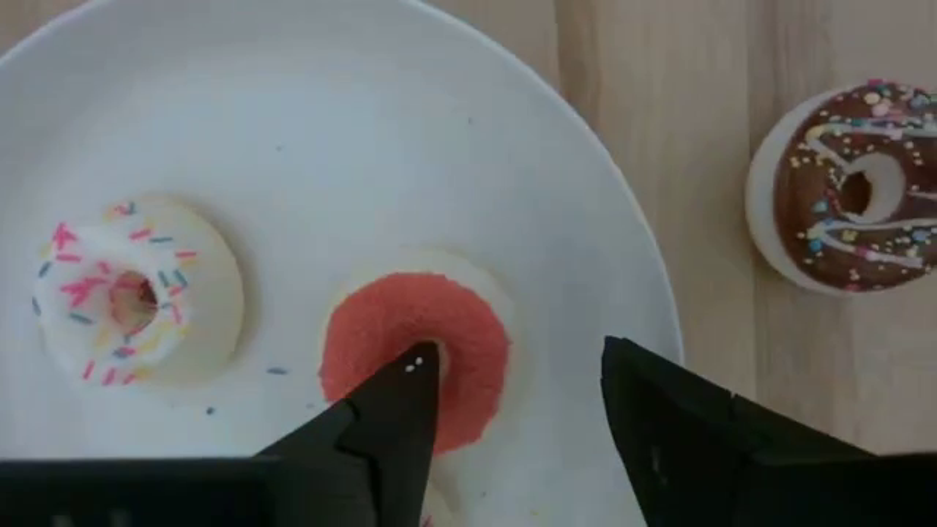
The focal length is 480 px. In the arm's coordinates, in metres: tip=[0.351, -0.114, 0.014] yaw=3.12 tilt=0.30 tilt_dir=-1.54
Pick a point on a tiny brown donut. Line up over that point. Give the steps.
Tiny brown donut: at (857, 185)
Going straight down, the gripper lands at: (515, 348)
Error right in the image ≈ 0.082 m
Error up in the image ≈ 0.038 m
Image right, in the arm's axes = (cos(yaw), sin(yaw)) = (cos(3.12), sin(3.12)) = (-1.000, 0.022)
Image up, in the arm's axes = (-sin(yaw), cos(yaw)) = (-0.022, -1.000)
Move = error right × image right + error up × image up = 0.082 × (-1.000, 0.022) + 0.038 × (-0.022, -1.000) = (-0.083, -0.036) m
Target = tip + move = (0.351, -0.114) + (-0.083, -0.036) = (0.268, -0.150) m
Length of the move = √((-0.083)² + (-0.036)²) = 0.090 m
Already lined up (within 0.02 m)? 0.090 ≥ 0.02, so no
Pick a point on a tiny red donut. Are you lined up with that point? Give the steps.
Tiny red donut: at (461, 330)
Going straight down, the gripper lands at: (515, 348)
Error right in the image ≈ -0.012 m
Error up in the image ≈ 0.006 m
Image right, in the arm's axes = (cos(yaw), sin(yaw)) = (cos(3.12), sin(3.12)) = (-1.000, 0.022)
Image up, in the arm's axes = (-sin(yaw), cos(yaw)) = (-0.022, -1.000)
Move = error right × image right + error up × image up = -0.012 × (-1.000, 0.022) + 0.006 × (-0.022, -1.000) = (0.012, -0.006) m
Target = tip + move = (0.351, -0.114) + (0.012, -0.006) = (0.363, -0.120) m
Length of the move = √(0.012² + (-0.006)²) = 0.013 m
Lined up (within 0.02 m)? 0.013 < 0.02, so yes
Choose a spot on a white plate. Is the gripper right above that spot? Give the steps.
White plate: at (293, 103)
Going straight down, the gripper lands at: (515, 348)
Error right in the image ≈ -0.055 m
Error up in the image ≈ 0.060 m
Image right, in the arm's axes = (cos(yaw), sin(yaw)) = (cos(3.12), sin(3.12)) = (-1.000, 0.022)
Image up, in the arm's axes = (-sin(yaw), cos(yaw)) = (-0.022, -1.000)
Move = error right × image right + error up × image up = -0.055 × (-1.000, 0.022) + 0.060 × (-0.022, -1.000) = (0.054, -0.061) m
Target = tip + move = (0.351, -0.114) + (0.054, -0.061) = (0.405, -0.175) m
Length of the move = √(0.054² + (-0.061)²) = 0.081 m
Lined up (within 0.02 m)? 0.081 ≥ 0.02, so no
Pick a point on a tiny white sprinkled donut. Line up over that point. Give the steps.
Tiny white sprinkled donut: at (132, 294)
Going straight down, the gripper lands at: (515, 348)
Error right in the image ≈ -0.094 m
Error up in the image ≈ 0.013 m
Image right, in the arm's axes = (cos(yaw), sin(yaw)) = (cos(3.12), sin(3.12)) = (-1.000, 0.022)
Image up, in the arm's axes = (-sin(yaw), cos(yaw)) = (-0.022, -1.000)
Move = error right × image right + error up × image up = -0.094 × (-1.000, 0.022) + 0.013 × (-0.022, -1.000) = (0.094, -0.015) m
Target = tip + move = (0.351, -0.114) + (0.094, -0.015) = (0.445, -0.129) m
Length of the move = √(0.094² + (-0.015)²) = 0.095 m
Already lined up (within 0.02 m)? 0.095 ≥ 0.02, so no
